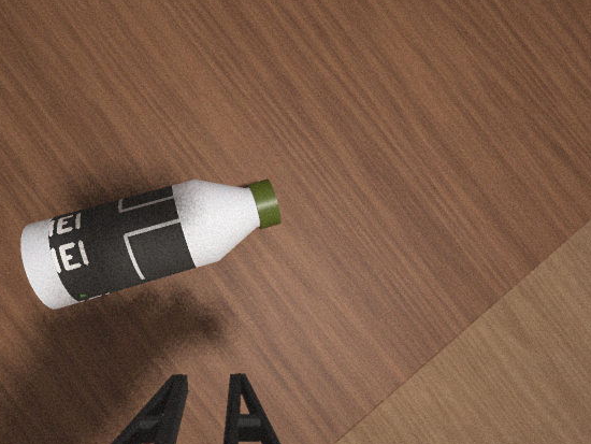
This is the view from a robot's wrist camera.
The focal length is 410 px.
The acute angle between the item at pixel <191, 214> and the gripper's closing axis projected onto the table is 16°.
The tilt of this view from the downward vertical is 12°.
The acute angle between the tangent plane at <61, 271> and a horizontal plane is 19°.
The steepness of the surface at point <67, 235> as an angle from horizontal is 21°.
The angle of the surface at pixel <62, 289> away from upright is 47°.
